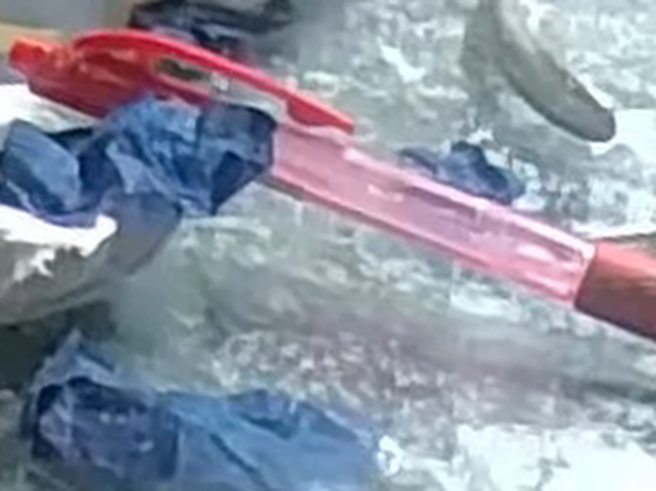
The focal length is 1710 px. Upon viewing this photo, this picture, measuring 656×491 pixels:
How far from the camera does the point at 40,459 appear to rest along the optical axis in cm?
22.2

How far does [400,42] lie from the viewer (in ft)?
1.027

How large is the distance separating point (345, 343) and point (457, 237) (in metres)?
0.022

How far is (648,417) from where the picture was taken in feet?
0.777

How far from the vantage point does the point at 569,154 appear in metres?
0.286

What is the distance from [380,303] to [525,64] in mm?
61

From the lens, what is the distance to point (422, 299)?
255mm

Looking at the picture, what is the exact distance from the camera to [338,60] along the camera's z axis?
30.7 cm

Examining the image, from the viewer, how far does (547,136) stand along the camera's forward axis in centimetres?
28.9

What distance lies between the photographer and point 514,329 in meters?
0.250

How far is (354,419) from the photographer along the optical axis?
0.761 feet

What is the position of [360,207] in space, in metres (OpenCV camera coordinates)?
(0.005, -0.006, 0.249)

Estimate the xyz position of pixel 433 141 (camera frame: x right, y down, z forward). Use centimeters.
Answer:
(1.7, -1.7, 28.7)

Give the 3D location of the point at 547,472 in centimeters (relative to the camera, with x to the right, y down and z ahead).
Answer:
(2.9, 3.0, 22.8)
